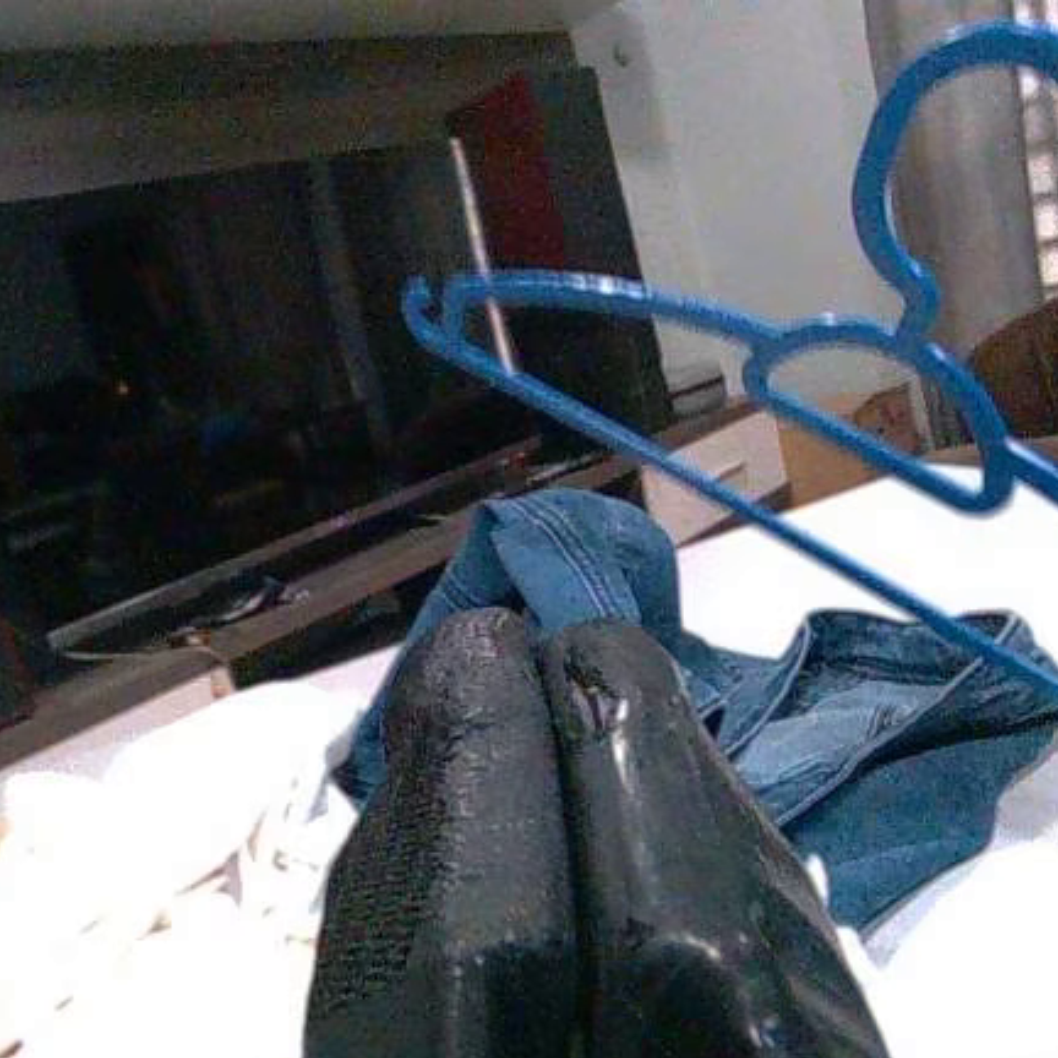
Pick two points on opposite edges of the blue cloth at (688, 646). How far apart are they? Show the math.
Actual size ≈ 23.2 cm
Opposite edges: (476, 512), (988, 837)
Size in the image = sqrt((988 - 476)^2 + (837 - 512)^2) = 606 px
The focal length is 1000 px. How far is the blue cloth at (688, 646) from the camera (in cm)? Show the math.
Depth = focal length * actual size / size in the image = 1000 * 23.2 / 606 = 38.3 cm
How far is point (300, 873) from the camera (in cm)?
36.4
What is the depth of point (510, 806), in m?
0.066
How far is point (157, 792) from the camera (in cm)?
41.6
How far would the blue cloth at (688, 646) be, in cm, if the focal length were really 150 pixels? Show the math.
Depth = focal length * actual size / size in the image = 150 * 23.2 / 606 = 5.7 cm
